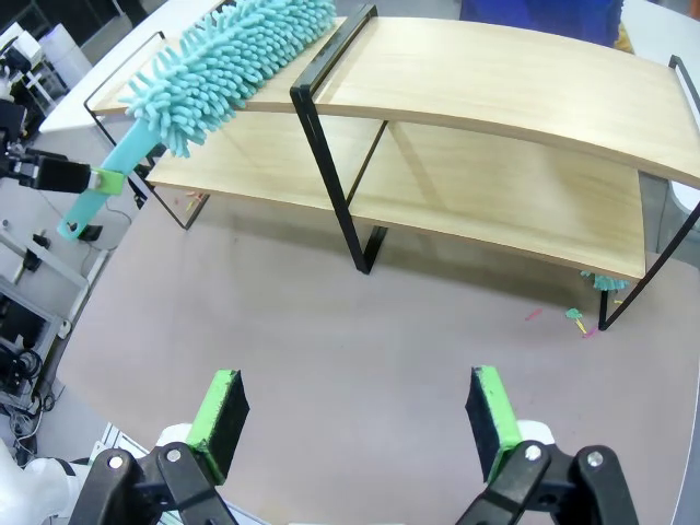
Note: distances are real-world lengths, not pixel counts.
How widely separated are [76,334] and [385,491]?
723mm

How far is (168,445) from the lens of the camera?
97 millimetres

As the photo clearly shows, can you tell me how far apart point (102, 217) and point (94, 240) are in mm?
185

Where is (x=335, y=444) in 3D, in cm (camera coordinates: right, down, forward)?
(-2.1, 24.9, 52.9)

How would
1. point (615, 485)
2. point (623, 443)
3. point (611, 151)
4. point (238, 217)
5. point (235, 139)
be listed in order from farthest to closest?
point (238, 217), point (235, 139), point (623, 443), point (611, 151), point (615, 485)

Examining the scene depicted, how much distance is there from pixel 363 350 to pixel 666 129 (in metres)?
0.494

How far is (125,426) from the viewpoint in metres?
0.601

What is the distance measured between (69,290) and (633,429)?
8.781ft

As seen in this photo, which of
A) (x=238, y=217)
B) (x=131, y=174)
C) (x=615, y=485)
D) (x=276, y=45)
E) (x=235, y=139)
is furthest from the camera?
(x=131, y=174)

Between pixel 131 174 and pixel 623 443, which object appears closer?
pixel 623 443

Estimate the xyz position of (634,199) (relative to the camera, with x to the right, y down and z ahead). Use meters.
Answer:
(0.390, -0.098, 0.434)

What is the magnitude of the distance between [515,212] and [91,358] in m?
0.820

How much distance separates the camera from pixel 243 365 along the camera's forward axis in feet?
2.022

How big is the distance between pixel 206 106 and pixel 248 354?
40.6cm

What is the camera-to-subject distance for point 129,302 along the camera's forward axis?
73.1cm

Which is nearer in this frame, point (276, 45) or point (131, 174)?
point (276, 45)

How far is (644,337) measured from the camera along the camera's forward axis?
0.492 m

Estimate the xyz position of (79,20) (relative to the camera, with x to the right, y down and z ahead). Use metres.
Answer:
(-3.381, -3.138, 3.335)

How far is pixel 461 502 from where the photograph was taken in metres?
0.454

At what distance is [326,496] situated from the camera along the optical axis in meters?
0.495

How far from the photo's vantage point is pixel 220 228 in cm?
76.7

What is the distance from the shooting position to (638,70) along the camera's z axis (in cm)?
30.7

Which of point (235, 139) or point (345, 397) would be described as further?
point (235, 139)
